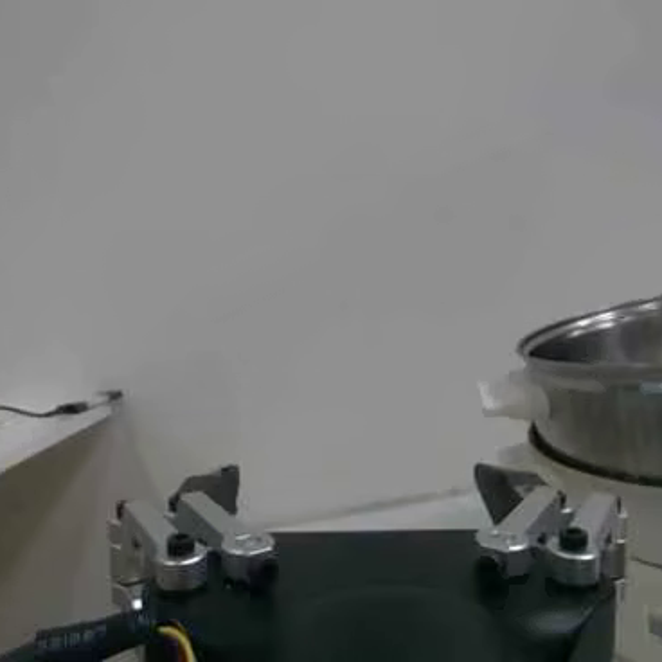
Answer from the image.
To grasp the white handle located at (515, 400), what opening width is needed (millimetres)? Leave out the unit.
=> 47
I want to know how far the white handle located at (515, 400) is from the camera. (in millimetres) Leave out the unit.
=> 425
